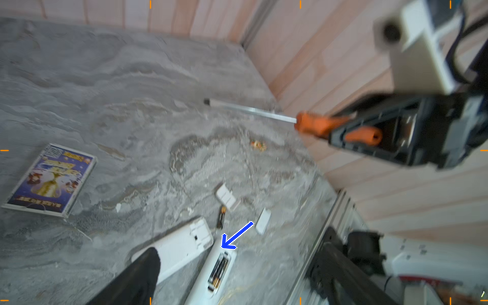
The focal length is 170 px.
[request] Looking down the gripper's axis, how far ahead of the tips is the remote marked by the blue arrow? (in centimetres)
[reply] 15.9
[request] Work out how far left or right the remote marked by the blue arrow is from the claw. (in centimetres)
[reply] 2.7 to the left
